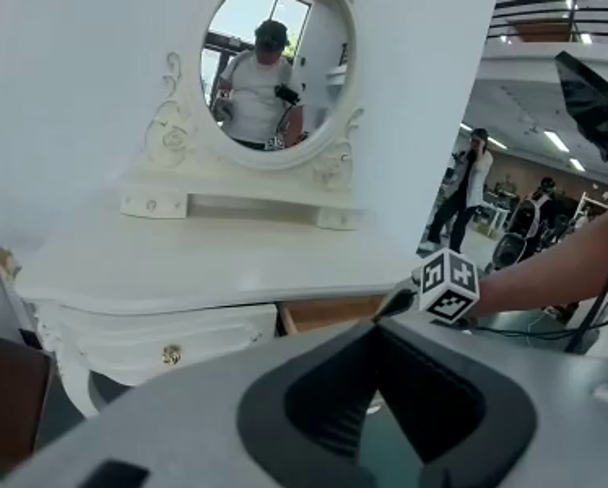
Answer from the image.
Need to know the nearer one: the spot at (389, 17) or the spot at (509, 165).
=> the spot at (389, 17)
How much distance lies between the spot at (509, 165) and the spot at (418, 8), point to point in m?
=> 5.22 metres or so.
Looking at this photo, what's the depth of the spot at (418, 8) in m?
=> I'd say 0.62 metres.
What distance is the spot at (256, 337) from the camera at in m?
=> The depth is 0.52 metres.
Tell me if the spot at (472, 10) is beyond 0.38 metres from the camera. Answer yes or no.
=> Yes
I'd like to know the distance between the spot at (389, 17) and the spot at (472, 10). Answer in m.
=> That's roughly 0.59 metres.
